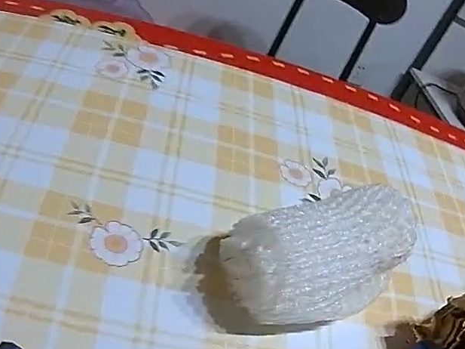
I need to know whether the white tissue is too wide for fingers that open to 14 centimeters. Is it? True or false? False.
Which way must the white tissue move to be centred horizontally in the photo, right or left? left
